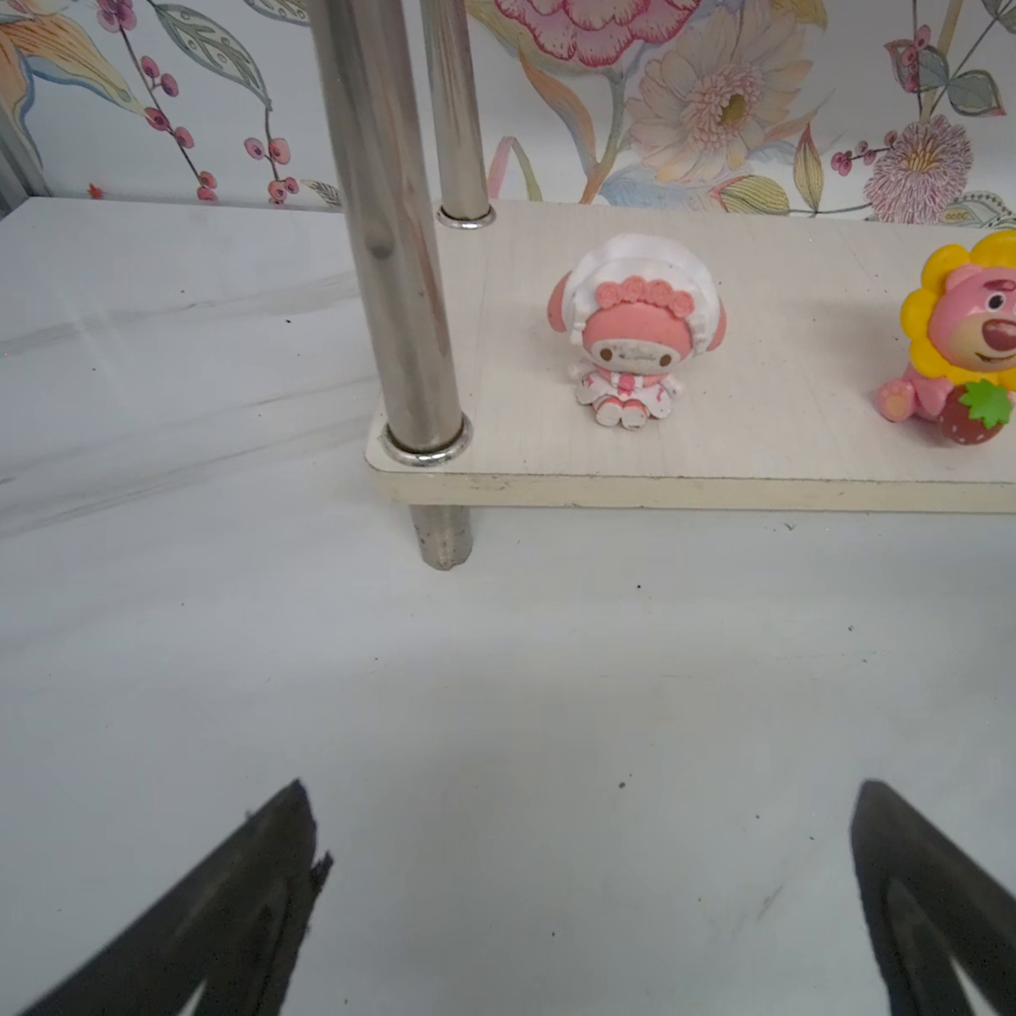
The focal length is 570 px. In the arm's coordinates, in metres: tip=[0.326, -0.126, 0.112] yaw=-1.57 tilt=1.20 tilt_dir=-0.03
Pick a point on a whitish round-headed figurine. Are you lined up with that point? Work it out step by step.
Whitish round-headed figurine: at (625, 332)
Going straight down, the gripper lands at: (556, 918)
Error right in the image ≈ 0.012 m
Error up in the image ≈ 0.130 m
Image right, in the arm's axes = (cos(yaw), sin(yaw)) = (cos(-1.57), sin(-1.57)) = (0.001, -1.000)
Image up, in the arm's axes = (-sin(yaw), cos(yaw)) = (1.000, 0.001)
Move = error right × image right + error up × image up = 0.012 × (0.001, -1.000) + 0.130 × (1.000, 0.001) = (0.130, -0.012) m
Target = tip + move = (0.326, -0.126) + (0.130, -0.012) = (0.456, -0.138) m
Length of the move = √(0.130² + (-0.012)²) = 0.131 m
Lined up (within 0.02 m)? 0.131 ≥ 0.02, so no
